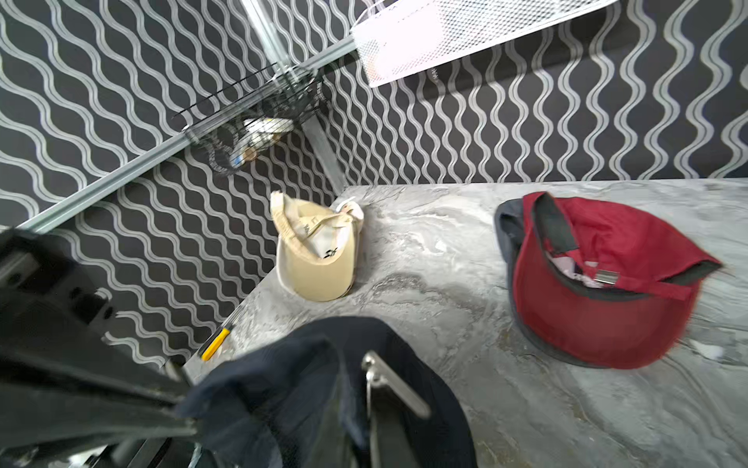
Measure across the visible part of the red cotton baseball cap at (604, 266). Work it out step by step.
Actual size ≈ 22.5 cm
Edges: (563, 351), (633, 208)
Size in the image = √((633 - 563)² + (351 - 208)²) = 159 px
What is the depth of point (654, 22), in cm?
38.9
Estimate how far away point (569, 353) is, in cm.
32.7
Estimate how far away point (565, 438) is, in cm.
28.5
